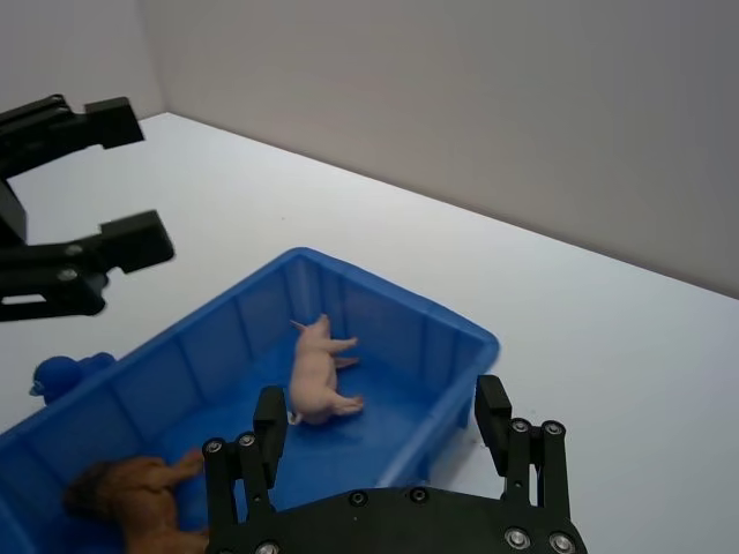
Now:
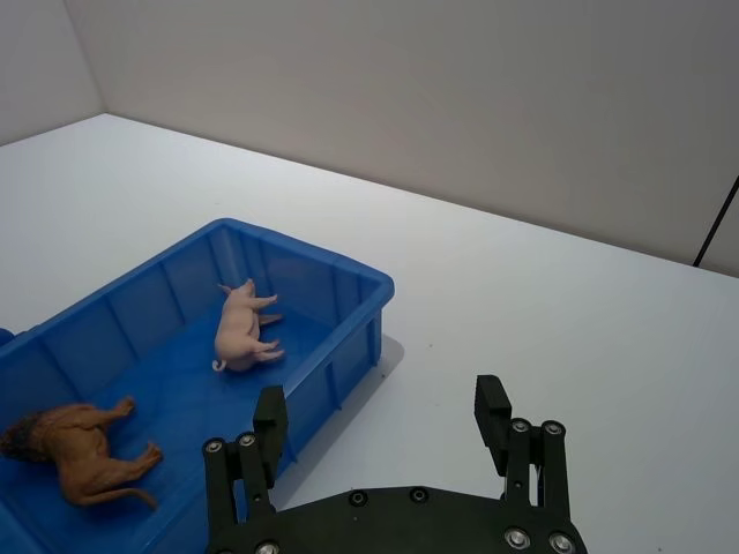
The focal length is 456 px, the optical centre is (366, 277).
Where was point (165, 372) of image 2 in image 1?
[233, 416]
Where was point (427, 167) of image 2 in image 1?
[511, 192]
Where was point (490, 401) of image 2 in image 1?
on the gripper
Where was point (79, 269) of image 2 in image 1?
[141, 285]
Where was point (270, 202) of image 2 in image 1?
[338, 220]
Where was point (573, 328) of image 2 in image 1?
[693, 399]
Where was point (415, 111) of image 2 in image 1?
[504, 131]
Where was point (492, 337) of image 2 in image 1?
[596, 403]
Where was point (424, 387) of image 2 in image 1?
hidden
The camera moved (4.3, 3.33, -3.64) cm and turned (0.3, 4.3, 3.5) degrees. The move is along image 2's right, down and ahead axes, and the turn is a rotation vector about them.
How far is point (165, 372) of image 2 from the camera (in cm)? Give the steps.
Match in image 1: (233, 416)
Lens distortion: small
With the camera's turn undone = (233, 416) rotated by (-0.3, -4.3, -3.5) degrees = (204, 431)
Disparity in y = 431 - 372 = 59 px
Pixels from centre = 431 - 277 = 154 px
Depth = (focal length * move down - pixels from centre * move ahead) / disparity = (456 * 3.33 - 154 * (-3.64)) / 59 = (1518.48 - (-560.56)) / 59 = 2079.04 / 59 = 35.2 cm
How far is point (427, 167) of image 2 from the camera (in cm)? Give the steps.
Match in image 1: (511, 192)
Lens distortion: small
With the camera's turn undone = (511, 192) rotated by (-0.3, -4.3, -3.5) degrees = (469, 189)
Disparity in x = 469 - 427 = 42 px
Pixels from centre = 469 - 366 = 103 px
Depth = (focal length * move right - pixels from centre * move ahead) / disparity = (456 * 4.3 - 103 * (-3.64)) / 42 = (1960.8 - (-374.92)) / 42 = 2335.72 / 42 = 55.6 cm
